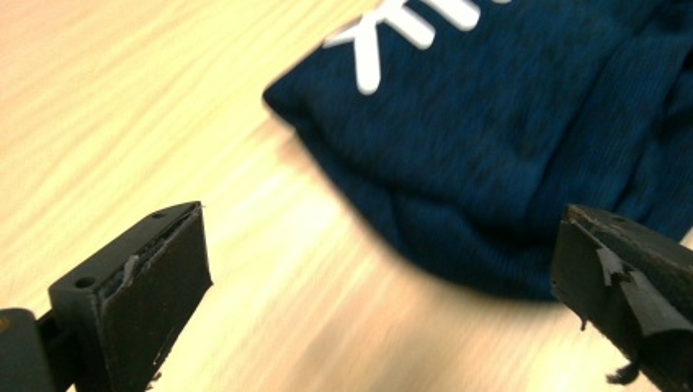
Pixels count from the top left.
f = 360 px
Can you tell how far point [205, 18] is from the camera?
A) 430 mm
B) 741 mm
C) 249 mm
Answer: C)
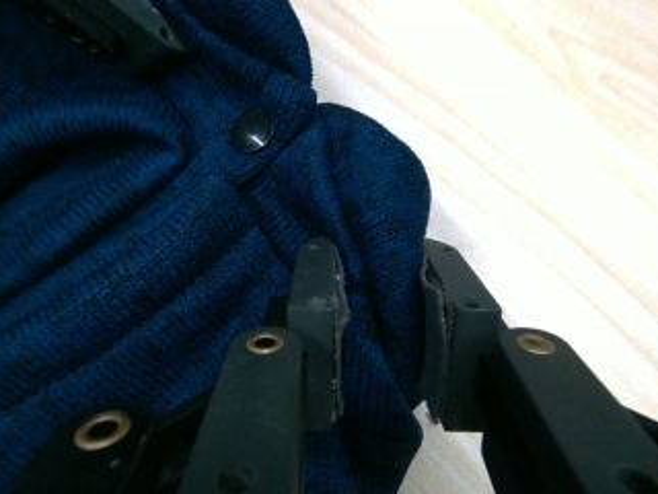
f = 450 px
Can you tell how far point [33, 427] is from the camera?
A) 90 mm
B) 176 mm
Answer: A)
